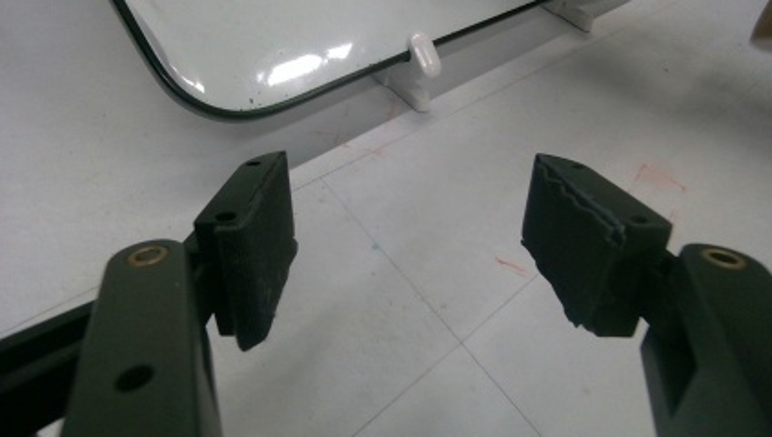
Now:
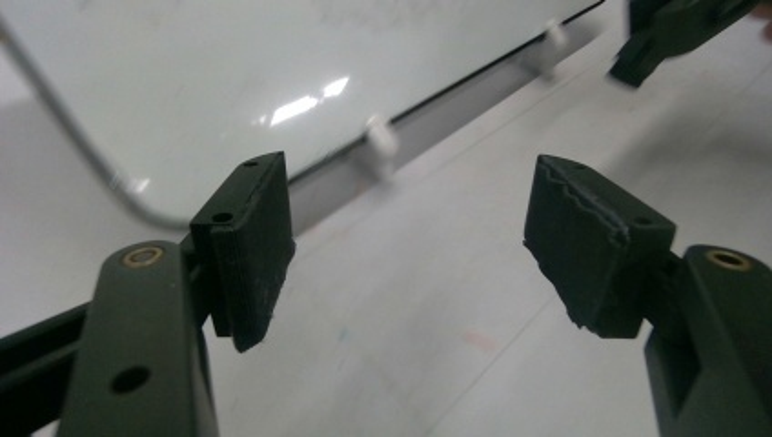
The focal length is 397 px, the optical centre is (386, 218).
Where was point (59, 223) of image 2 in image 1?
[78, 112]
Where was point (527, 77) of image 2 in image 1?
[563, 27]
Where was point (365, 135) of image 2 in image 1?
[408, 52]
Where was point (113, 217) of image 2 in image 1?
[136, 113]
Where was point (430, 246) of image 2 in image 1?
[465, 173]
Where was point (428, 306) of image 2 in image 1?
[462, 228]
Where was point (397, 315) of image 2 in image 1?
[431, 233]
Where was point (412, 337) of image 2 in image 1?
[445, 255]
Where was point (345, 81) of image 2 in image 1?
out of view
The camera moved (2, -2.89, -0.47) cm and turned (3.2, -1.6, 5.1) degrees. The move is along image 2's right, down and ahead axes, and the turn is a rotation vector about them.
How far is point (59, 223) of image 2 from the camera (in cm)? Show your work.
In image 1: (78, 112)
Lens distortion: small
With the camera's turn undone = (78, 112) rotated by (-3.2, 1.6, -5.1) degrees = (92, 164)
Disparity in y = 164 − 223 = -59 px
Pixels from centre = 164 − 218 = -54 px
Depth = (focal length × move down − pixels from centre × move ahead) / disparity = (397 × (-2.89) − (-54) × (-0.47)) / (-59) = (-1147.33 − 25.38) / (-59) = -1172.71 / (-59) = 19.9 cm
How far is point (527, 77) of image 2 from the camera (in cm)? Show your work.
In image 1: (563, 27)
Lens distortion: small
With the camera's turn undone = (563, 27) rotated by (-3.2, 1.6, -5.1) degrees = (555, 36)
Disparity in y = 36 − 77 = -41 px
Pixels from centre = 36 − 218 = -182 px
Depth = (focal length × move down − pixels from centre × move ahead) / disparity = (397 × (-2.89) − (-182) × (-0.47)) / (-41) = (-1147.33 − 85.54) / (-41) = -1232.87 / (-41) = 30.1 cm
